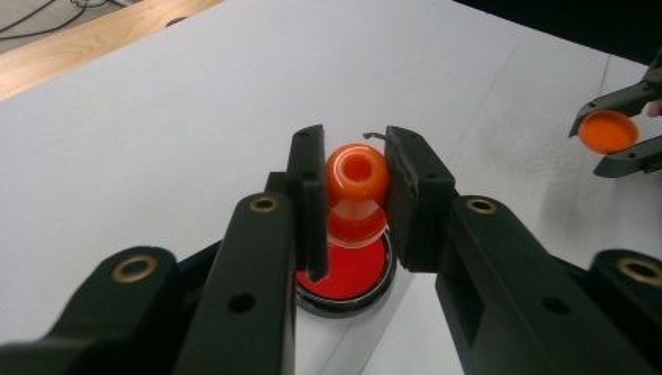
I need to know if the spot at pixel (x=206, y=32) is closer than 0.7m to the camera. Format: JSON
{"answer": true}
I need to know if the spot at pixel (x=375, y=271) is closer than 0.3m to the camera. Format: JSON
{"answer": true}
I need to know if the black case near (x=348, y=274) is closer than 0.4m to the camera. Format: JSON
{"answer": true}
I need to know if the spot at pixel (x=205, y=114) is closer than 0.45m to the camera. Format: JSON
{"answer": true}
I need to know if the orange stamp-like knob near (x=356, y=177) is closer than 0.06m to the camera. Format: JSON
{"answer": false}
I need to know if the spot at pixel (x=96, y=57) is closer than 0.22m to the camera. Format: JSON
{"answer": false}
